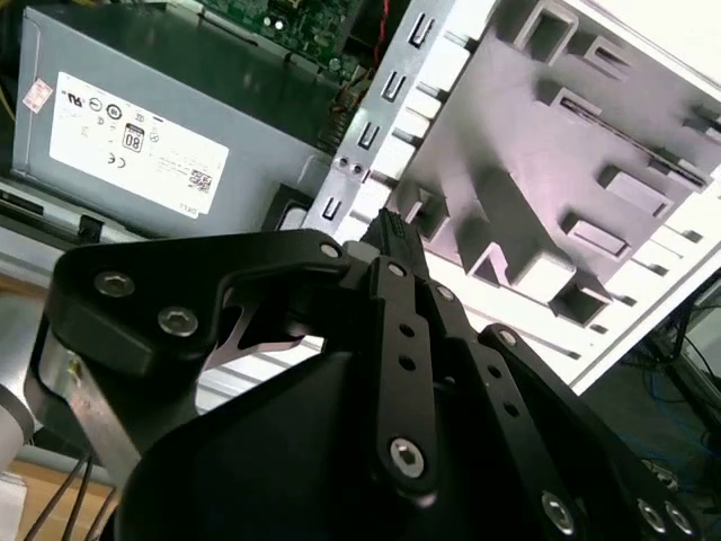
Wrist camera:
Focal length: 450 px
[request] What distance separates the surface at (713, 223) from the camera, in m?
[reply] 0.384 m
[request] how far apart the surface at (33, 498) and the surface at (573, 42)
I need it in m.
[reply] 1.096 m
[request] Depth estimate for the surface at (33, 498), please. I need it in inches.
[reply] 32.6 in
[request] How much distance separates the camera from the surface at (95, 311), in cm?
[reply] 6.9 cm
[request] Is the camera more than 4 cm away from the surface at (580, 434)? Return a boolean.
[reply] true
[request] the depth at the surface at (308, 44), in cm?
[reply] 30.7 cm
